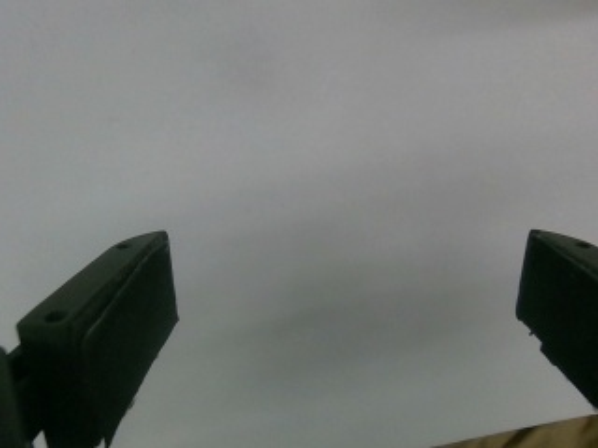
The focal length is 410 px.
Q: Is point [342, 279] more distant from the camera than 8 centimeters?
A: Yes
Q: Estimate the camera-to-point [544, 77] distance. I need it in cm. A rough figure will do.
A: I'd say 18 centimeters.
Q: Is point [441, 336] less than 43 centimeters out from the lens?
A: Yes
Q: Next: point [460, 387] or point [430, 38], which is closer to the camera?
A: Point [430, 38] is in front.
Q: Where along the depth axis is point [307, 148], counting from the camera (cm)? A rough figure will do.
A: About 18 centimeters.
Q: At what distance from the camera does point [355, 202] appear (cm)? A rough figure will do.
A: 19 centimeters from the camera.
